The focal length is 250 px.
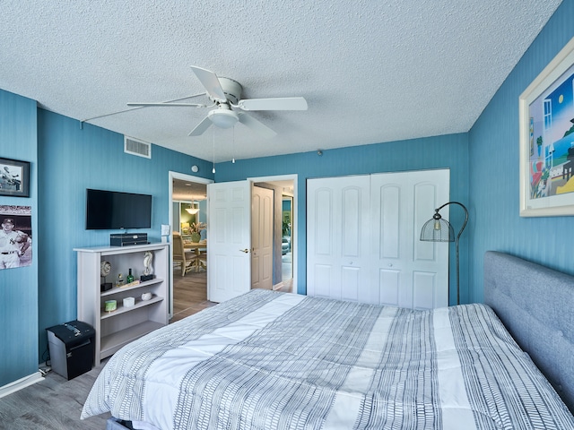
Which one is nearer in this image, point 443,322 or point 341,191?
point 443,322

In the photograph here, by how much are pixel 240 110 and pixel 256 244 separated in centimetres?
291

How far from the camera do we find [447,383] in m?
1.01

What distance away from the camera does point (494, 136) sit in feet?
6.72

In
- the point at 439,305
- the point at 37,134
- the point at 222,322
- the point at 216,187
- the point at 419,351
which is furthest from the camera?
the point at 216,187

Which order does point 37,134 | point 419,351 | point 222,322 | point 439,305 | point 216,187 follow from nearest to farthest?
point 419,351 < point 222,322 < point 37,134 < point 439,305 < point 216,187

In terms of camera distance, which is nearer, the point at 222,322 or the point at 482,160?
the point at 222,322

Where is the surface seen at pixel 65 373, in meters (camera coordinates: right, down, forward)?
(-1.98, 1.41, 2.27)

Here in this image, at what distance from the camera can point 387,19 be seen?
1306 mm

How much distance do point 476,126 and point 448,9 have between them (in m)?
1.83

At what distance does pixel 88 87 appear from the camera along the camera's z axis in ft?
6.61

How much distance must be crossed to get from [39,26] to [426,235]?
365 cm

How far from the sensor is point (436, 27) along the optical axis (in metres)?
1.36

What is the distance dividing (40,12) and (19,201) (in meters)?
1.62

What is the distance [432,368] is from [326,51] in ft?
5.91

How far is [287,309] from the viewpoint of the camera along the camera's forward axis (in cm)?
210

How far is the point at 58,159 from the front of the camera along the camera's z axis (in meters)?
2.56

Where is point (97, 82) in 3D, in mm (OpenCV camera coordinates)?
(-1453, -1013, 1945)

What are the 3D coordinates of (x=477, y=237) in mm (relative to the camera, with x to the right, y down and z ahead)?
(1945, 233, 2592)

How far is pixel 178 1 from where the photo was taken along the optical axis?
1212 millimetres

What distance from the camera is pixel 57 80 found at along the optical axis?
1.92 meters

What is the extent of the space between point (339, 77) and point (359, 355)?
1836 mm

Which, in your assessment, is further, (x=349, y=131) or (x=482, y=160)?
(x=349, y=131)
